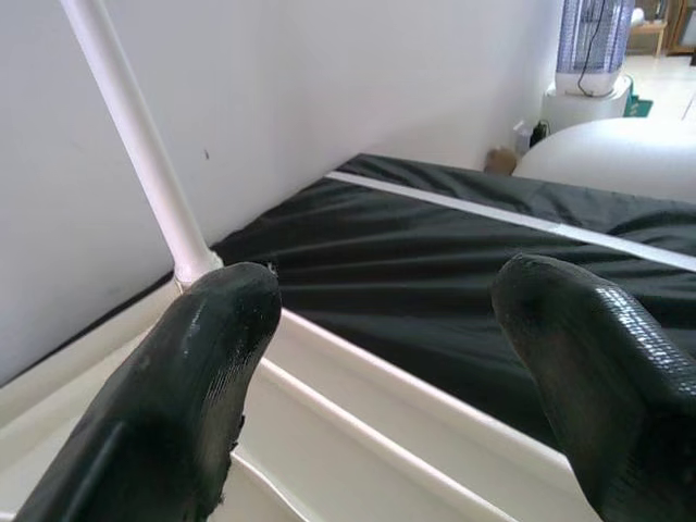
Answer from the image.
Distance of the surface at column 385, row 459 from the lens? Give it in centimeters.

Roughly 31.2 centimeters from the viewpoint.

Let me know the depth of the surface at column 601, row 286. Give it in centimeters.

It's 7.4 centimeters away.

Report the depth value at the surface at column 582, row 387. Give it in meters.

About 0.071 meters.

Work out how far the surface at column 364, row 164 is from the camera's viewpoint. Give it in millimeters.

The depth is 825 millimeters.

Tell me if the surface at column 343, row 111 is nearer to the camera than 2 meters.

Yep

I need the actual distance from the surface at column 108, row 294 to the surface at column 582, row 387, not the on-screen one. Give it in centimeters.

57.8 centimeters or so.

